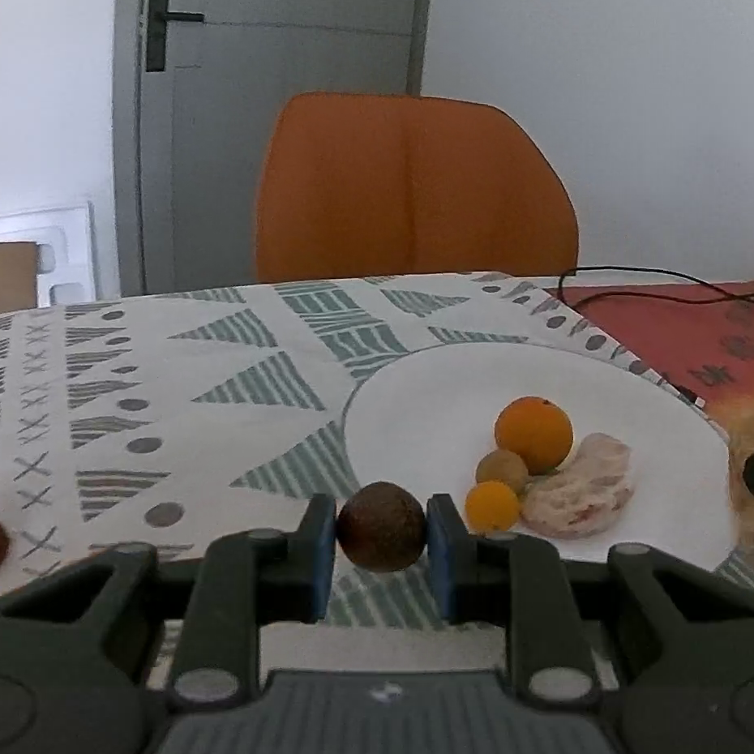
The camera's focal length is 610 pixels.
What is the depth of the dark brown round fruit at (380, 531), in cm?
14.7
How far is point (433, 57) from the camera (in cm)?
159.5
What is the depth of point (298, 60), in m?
1.51
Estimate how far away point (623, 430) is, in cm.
33.1
